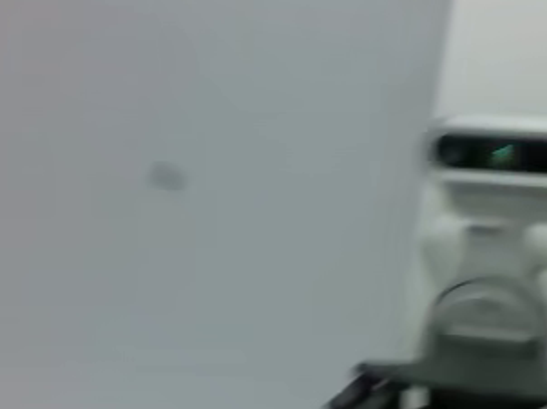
The camera sees the spot at column 125, row 227 at a depth of 0.888 m.
Checking the spot at column 359, row 109 against the spot at column 506, row 71, the one with less depth is the spot at column 359, row 109.
Between the spot at column 113, row 194 and the spot at column 355, row 91, the distance is 0.210 m.
Measured in 3D, the distance from the spot at column 359, row 109 to the spot at column 506, row 71 is 0.911 m.
The spot at column 488, row 9 and the spot at column 355, row 91 differ in depth, and the closer of them is the spot at column 355, row 91.
The segment joining the spot at column 488, row 9 and the spot at column 163, row 11 has a length of 0.950 m.
